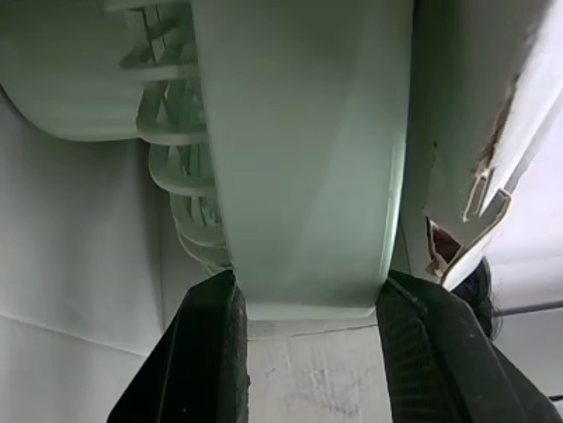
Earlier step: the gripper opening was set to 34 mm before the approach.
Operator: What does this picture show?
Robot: A close-up of two black gripper jaws around a smooth pale green plastic piece attached to a slatted, rounded part, with pale surfaces and torn cardboard nearby.
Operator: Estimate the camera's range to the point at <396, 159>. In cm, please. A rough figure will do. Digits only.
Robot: 7
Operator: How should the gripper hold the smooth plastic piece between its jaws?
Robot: Grip it firmly but gently on both sides so the smooth plastic doesn't slip or crack.
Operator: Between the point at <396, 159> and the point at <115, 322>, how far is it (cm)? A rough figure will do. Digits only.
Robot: 10
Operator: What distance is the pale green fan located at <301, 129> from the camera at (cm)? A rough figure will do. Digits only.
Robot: 7
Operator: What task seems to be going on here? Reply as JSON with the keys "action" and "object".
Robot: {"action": "grasping", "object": "pale green plastic item with a slatted part"}
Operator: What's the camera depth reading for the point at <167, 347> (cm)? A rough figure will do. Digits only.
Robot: 7
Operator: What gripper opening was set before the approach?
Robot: The gripper opening was set to 34 mm.
